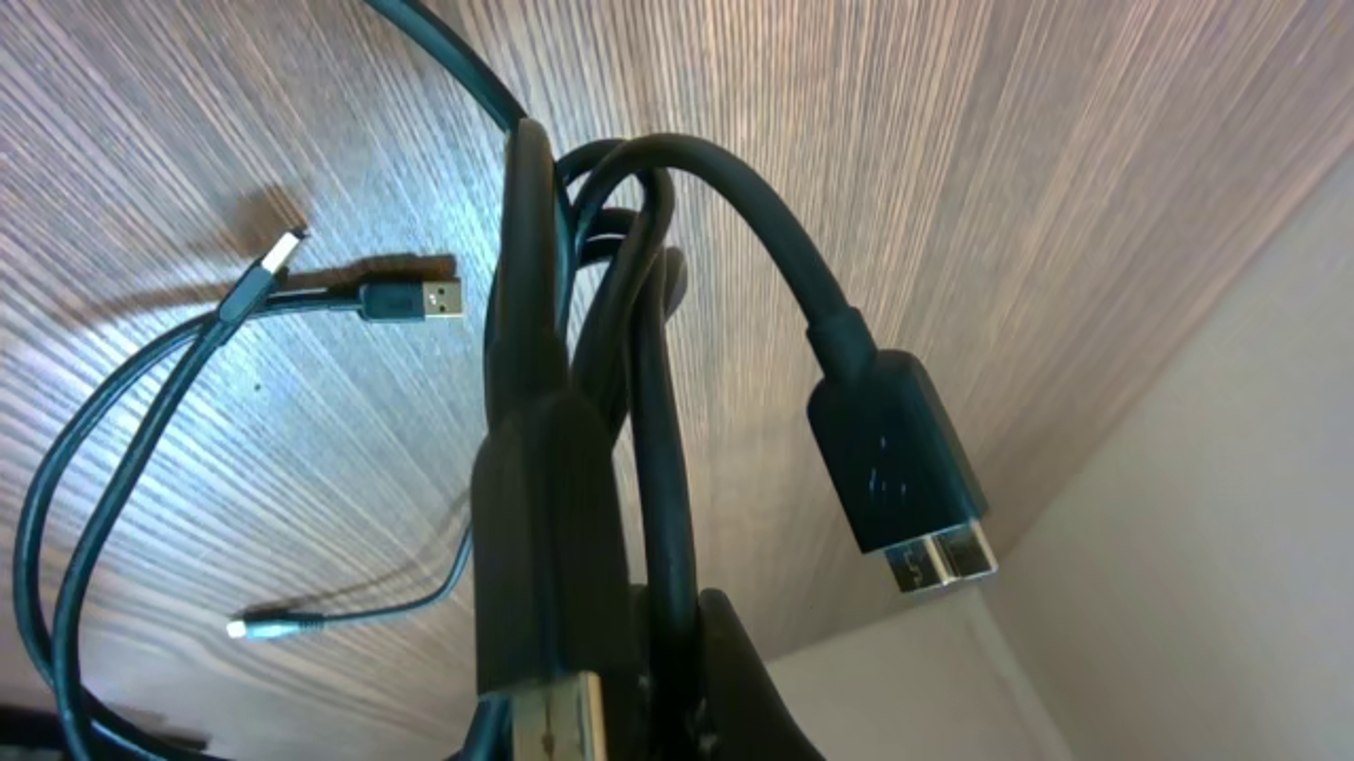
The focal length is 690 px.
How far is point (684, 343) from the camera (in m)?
0.292
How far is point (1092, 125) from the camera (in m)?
0.263
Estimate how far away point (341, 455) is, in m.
0.280
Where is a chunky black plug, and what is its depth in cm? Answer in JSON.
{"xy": [904, 483], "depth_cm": 8.1}
